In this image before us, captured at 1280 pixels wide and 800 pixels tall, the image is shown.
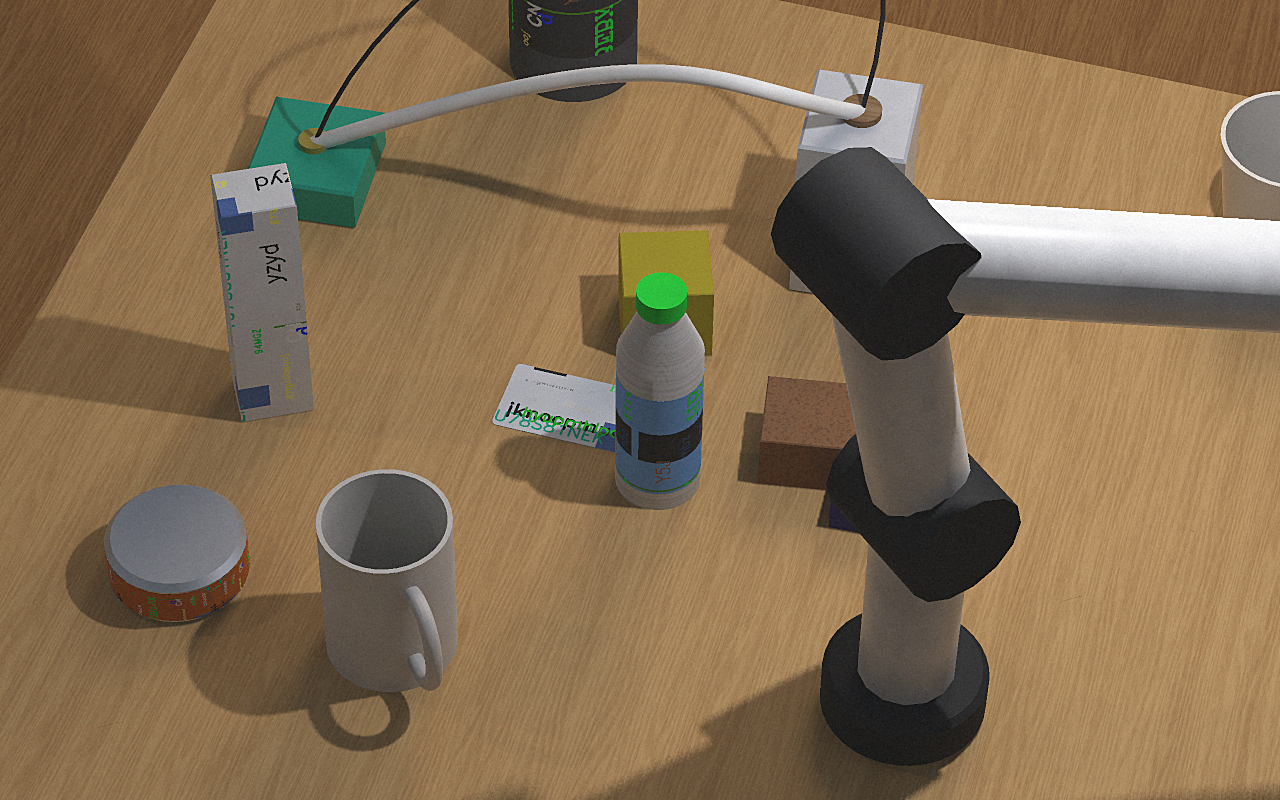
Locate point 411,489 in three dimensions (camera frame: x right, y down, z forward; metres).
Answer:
(-0.133, 0.052, 2.110)

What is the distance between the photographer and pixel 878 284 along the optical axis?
176.9cm

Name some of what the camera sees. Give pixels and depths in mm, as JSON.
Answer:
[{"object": "box", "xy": [263, 291], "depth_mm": 2195}, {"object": "bottle", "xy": [659, 398], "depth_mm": 2155}]

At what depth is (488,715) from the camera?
83.57 inches

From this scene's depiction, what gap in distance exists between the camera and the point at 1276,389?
7.556 ft

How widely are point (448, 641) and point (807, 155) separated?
1.275 ft

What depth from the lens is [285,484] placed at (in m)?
2.241

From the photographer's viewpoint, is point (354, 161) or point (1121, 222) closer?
point (1121, 222)

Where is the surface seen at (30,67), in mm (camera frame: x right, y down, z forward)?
(-591, -322, 3521)

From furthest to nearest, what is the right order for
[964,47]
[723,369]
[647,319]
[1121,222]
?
[964,47] > [723,369] > [647,319] > [1121,222]

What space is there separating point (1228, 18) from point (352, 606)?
175.1cm

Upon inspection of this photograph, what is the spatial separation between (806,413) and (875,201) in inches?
17.80

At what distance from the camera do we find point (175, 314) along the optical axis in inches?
92.02

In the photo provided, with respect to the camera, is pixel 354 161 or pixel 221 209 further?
pixel 354 161

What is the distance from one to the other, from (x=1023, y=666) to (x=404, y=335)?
1.515ft

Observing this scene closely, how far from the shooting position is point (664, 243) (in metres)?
2.305

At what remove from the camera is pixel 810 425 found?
87.56 inches

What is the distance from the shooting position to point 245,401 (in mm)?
2262
